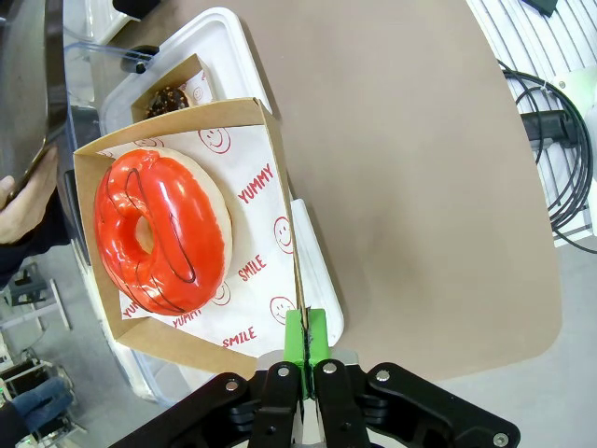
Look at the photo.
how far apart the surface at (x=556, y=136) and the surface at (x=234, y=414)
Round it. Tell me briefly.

The direct distance between the surface at (x=556, y=136) and the surface at (x=234, y=414) works out to 48cm.

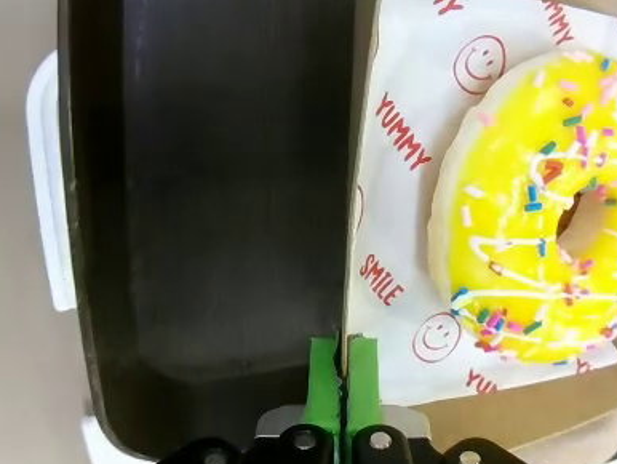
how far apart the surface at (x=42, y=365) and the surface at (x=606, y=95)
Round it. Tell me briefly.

The direct distance between the surface at (x=42, y=365) and the surface at (x=606, y=95) works out to 42cm.

